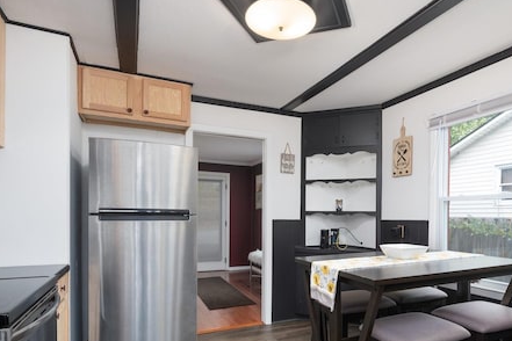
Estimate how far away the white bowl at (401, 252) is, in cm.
221.3
